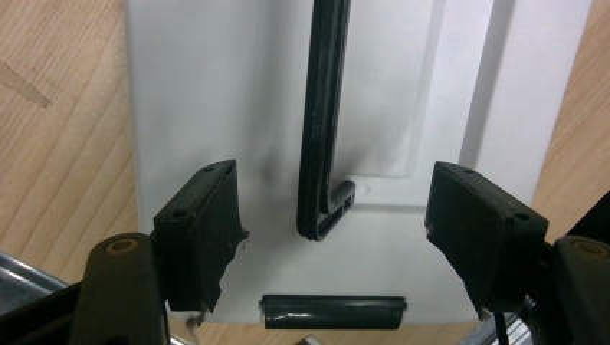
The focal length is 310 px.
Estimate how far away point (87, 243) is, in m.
0.16
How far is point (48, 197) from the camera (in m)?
0.15
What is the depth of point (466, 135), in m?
0.14
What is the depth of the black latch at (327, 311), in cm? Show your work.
True span ≈ 7.0 cm
Endpoints: (262, 311), (403, 311)
Span in pixels = 403 - 262 = 141 px
Depth = focal length × true span / span in pixels = 310 × 7.0 / 141 = 15.4 cm
